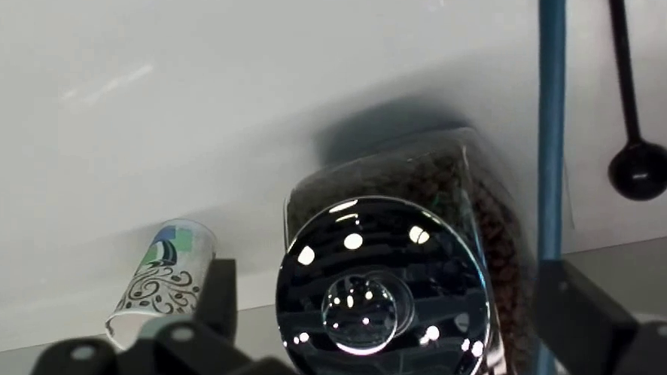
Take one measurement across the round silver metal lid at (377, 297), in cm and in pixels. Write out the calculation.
Physical size ~ 12.2 cm
Edge pixels: (276, 294), (488, 301)
Size in the image = sqrt((488 - 276)**2 + (301 - 294)**2) = 212 px
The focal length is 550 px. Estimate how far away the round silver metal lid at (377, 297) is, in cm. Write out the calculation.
Distance = focal length * physical size / size in the image = 550 * 12.2 / 212 = 31.7 cm
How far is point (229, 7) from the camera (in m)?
0.357
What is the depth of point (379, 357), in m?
0.303
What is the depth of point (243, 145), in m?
0.445
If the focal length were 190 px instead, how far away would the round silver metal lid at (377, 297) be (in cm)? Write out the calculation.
Distance = focal length * physical size / size in the image = 190 * 12.2 / 212 = 10.9 cm
